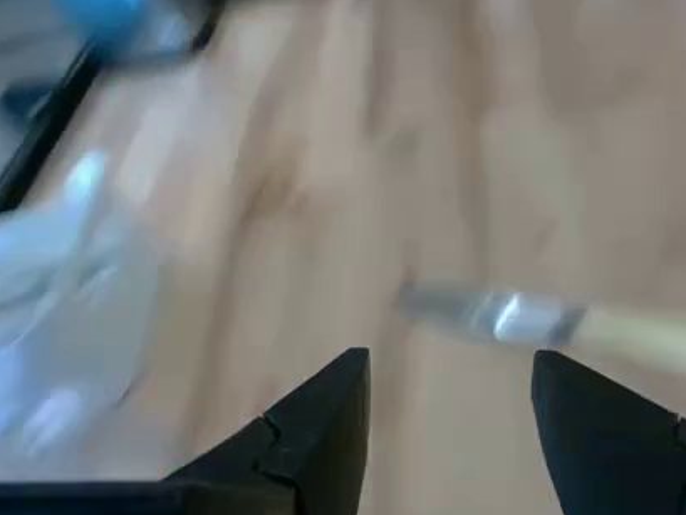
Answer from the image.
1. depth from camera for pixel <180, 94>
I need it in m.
0.535
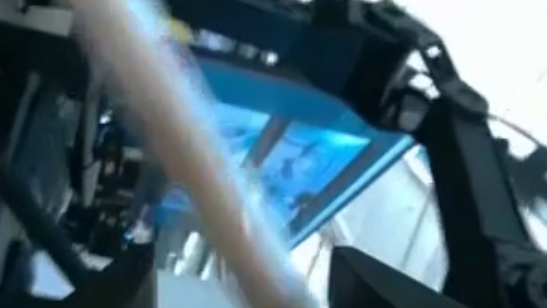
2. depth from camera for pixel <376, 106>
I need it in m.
0.492
